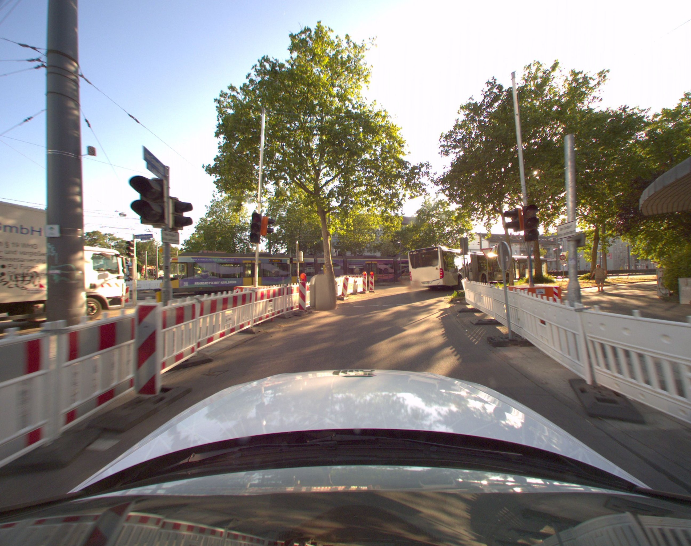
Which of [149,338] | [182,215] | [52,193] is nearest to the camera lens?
[149,338]

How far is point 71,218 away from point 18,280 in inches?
87.2

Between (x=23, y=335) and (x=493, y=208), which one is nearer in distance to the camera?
(x=23, y=335)

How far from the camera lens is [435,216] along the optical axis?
183ft

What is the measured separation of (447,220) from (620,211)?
136 ft

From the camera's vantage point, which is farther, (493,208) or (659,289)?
(493,208)

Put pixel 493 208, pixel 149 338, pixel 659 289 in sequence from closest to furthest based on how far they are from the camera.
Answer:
pixel 149 338 → pixel 659 289 → pixel 493 208

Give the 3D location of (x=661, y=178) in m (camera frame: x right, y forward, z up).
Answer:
(6.95, 5.78, 2.05)

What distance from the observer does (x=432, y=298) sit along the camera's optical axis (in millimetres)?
14415

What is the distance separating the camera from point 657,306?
26.8 feet

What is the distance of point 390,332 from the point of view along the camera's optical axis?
6648 mm

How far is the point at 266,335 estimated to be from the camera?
6.24 m

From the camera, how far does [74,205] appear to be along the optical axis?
6.64 m

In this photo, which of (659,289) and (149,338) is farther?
(659,289)

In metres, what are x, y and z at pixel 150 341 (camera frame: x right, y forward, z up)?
(-2.29, 2.96, -0.79)

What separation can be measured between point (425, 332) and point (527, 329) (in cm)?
223

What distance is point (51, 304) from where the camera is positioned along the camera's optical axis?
21.0 feet

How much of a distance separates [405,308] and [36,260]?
38.2 ft

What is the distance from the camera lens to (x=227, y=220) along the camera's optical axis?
166 ft

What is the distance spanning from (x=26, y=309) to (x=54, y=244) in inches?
105

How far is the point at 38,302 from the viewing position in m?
7.71

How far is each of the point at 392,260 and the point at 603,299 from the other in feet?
68.6

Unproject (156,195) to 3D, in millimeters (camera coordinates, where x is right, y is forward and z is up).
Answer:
(-3239, 4324, 1246)
